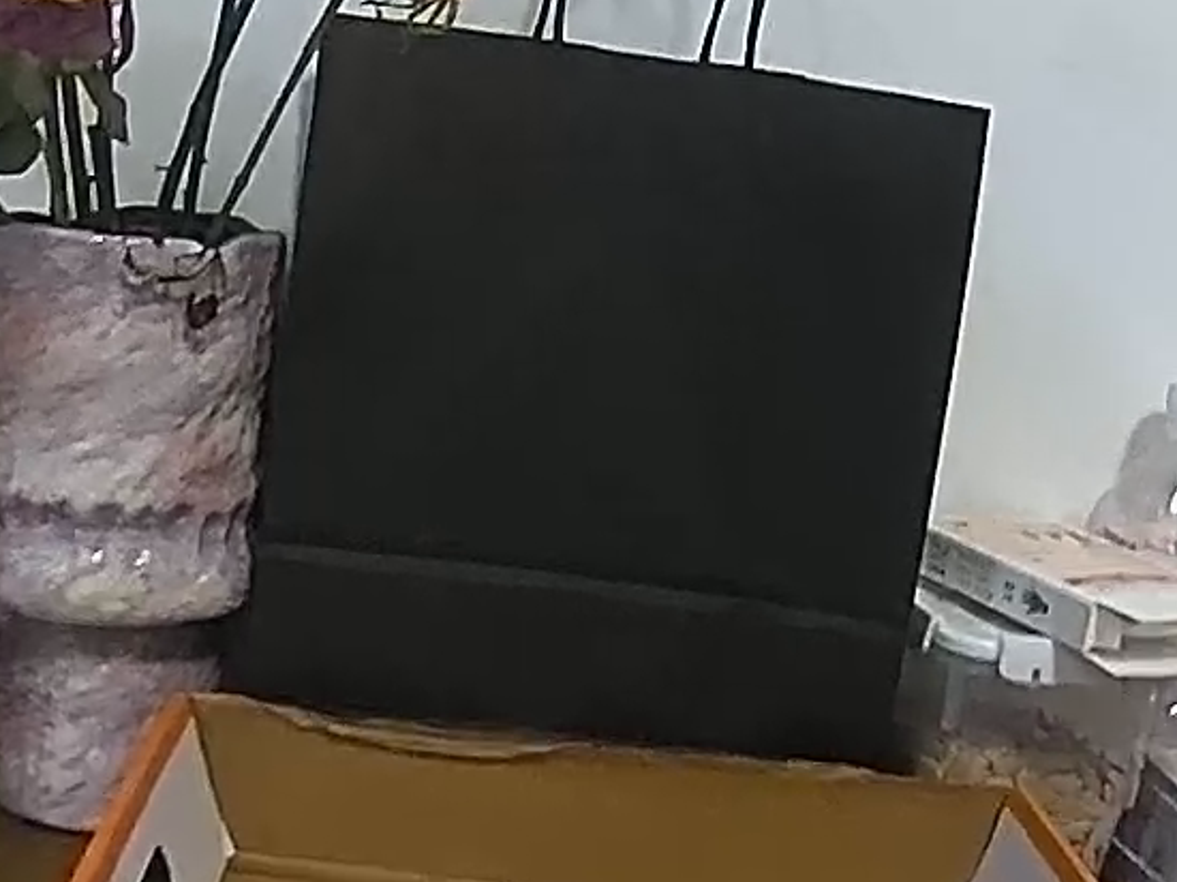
If something struck the mottled lilac vase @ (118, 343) on its left as seen in the photo, would the mottled lilac vase move toward the middle or the edge of the frame? the middle
Someone directly in front of the camera, looking back at it, wants to face the mottled lilac vase. Should they turn left or right? right
